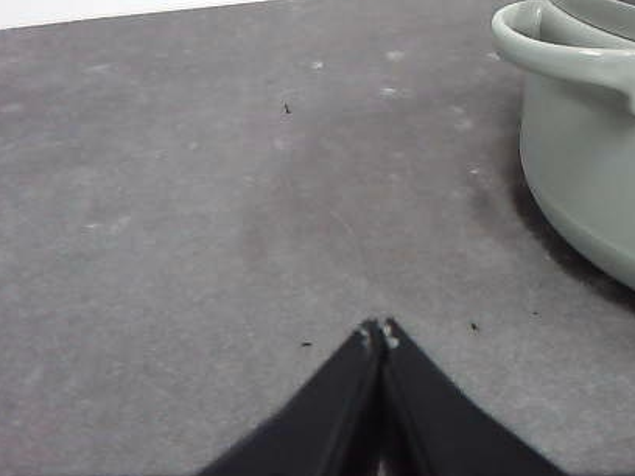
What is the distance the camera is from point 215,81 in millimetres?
564

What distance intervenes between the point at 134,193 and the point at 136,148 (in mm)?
61

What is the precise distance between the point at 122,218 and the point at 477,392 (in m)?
0.228

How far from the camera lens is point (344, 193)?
40.4 cm

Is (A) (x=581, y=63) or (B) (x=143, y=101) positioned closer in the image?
(A) (x=581, y=63)

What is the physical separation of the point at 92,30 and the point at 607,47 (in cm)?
58.1

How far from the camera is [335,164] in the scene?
43.3 centimetres

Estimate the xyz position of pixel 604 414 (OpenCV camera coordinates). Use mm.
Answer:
(106, 66, 258)

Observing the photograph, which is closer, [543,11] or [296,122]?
[543,11]

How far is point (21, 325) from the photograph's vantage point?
1.114 feet

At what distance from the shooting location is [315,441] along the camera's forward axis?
0.087 metres

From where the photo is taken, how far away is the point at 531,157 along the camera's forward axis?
0.325m

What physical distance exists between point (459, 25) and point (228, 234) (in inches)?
13.46

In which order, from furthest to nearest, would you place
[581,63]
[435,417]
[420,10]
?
[420,10] → [581,63] → [435,417]

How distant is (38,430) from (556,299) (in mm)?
220

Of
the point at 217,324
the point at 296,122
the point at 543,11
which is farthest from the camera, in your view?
the point at 296,122

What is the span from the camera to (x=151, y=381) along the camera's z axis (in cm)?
30.0

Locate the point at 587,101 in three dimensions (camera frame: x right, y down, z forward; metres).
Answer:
(0.103, -0.052, 0.261)

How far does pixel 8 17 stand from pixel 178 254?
0.494m

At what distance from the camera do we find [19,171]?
0.469 m

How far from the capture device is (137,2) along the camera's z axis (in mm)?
741

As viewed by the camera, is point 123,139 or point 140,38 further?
point 140,38

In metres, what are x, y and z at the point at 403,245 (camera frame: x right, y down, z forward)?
(0.044, 0.004, 0.358)
